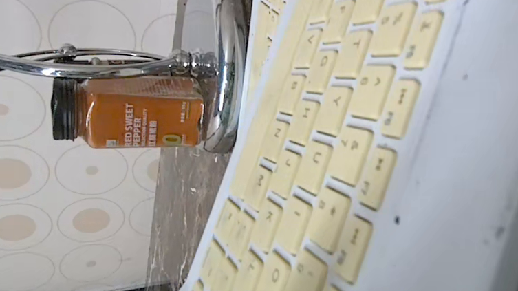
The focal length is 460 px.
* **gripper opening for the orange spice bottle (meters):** 0.05
